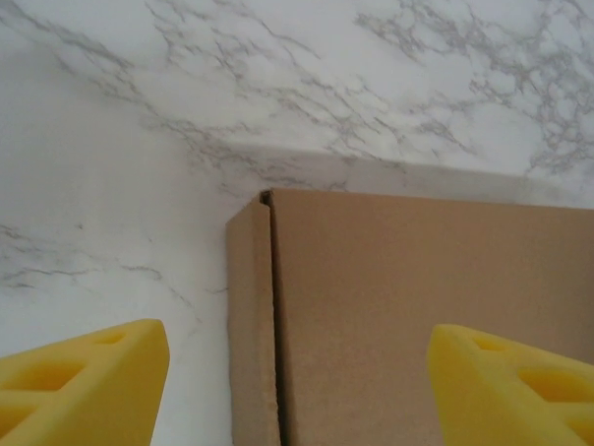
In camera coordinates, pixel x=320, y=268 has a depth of 16.7 centimeters.
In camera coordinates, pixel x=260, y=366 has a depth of 15.3 centimeters.
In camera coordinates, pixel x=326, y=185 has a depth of 24.2 centimeters.
